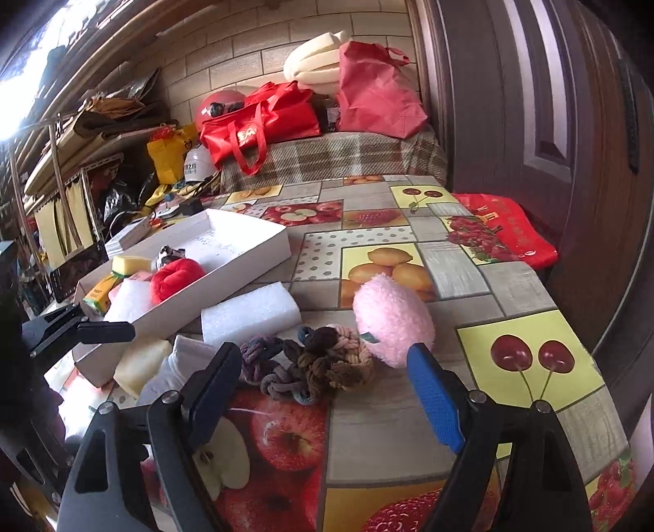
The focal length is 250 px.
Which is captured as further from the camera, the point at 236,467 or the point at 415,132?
the point at 415,132

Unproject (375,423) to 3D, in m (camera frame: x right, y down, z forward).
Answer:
(0.032, 0.092, 0.138)

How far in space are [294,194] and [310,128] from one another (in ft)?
0.998

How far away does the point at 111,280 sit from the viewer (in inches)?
11.15

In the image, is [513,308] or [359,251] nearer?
[513,308]

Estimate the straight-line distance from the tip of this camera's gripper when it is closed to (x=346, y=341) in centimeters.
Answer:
4.5

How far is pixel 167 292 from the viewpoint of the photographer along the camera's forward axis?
219 mm

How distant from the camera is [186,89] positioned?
0.854 meters

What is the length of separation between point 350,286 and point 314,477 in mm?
190

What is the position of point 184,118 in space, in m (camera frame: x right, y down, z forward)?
(-0.705, -0.806, 0.946)

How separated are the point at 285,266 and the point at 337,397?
0.636ft

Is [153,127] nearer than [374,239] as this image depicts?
No

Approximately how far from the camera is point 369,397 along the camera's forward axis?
0.509ft

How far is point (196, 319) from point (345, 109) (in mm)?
690

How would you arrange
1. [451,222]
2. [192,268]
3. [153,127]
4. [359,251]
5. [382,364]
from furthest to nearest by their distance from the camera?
1. [153,127]
2. [451,222]
3. [359,251]
4. [192,268]
5. [382,364]

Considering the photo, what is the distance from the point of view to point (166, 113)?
0.903 metres

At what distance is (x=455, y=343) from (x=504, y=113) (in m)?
0.764

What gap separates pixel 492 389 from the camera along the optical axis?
5.32 inches

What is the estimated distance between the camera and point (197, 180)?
87.1 cm

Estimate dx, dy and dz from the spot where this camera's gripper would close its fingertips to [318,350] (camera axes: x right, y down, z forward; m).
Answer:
(-0.005, 0.011, 0.033)

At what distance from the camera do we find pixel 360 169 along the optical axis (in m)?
0.693

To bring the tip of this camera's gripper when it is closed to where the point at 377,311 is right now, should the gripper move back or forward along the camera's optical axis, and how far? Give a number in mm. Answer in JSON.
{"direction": "forward", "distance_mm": 31}

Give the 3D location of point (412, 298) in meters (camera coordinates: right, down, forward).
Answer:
(0.062, 0.015, 0.170)

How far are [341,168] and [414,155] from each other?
222mm

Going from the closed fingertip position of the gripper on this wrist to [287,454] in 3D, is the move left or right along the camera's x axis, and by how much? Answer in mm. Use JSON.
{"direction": "left", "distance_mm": 23}

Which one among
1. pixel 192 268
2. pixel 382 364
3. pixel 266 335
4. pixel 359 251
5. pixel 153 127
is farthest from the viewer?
pixel 153 127

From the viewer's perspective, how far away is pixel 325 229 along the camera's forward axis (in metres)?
0.388
